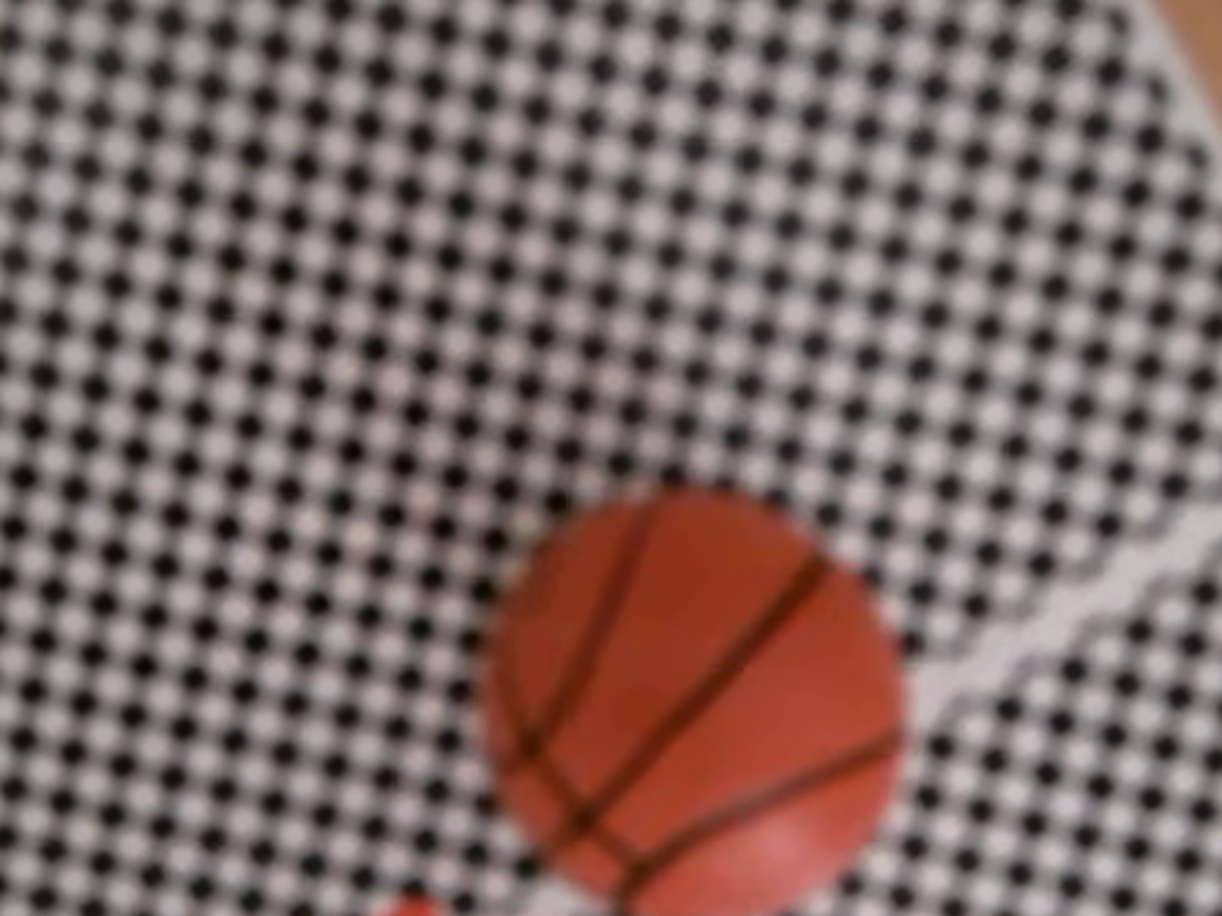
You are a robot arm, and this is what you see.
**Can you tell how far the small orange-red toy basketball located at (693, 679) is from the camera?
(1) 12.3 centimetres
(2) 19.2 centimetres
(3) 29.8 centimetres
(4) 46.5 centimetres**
(1) 12.3 centimetres

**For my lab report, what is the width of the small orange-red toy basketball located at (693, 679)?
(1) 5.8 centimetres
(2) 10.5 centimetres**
(1) 5.8 centimetres

